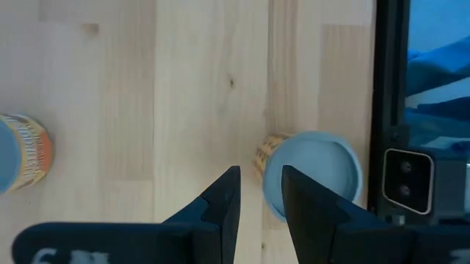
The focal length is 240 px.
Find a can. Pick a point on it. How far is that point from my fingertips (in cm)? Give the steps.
Where the fingertips would meet: pixel (259, 175), depth ≈ 11.0 cm
Can: pixel (25, 139), depth ≈ 17.2 cm
Forward = object depth − fingertip depth = 17.2 − 11.0 = 6.2 cm
Right of the fingertips ≈ -16.5 cm
Down from the fingertips ≈ -1.5 cm
Distance = √(forward² + right² + down²) = √(6.2² + (-16.5)² + (-1.5)²) = 17.7 cm
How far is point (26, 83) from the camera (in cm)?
19.6
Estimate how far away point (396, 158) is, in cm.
18.8
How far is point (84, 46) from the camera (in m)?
0.196
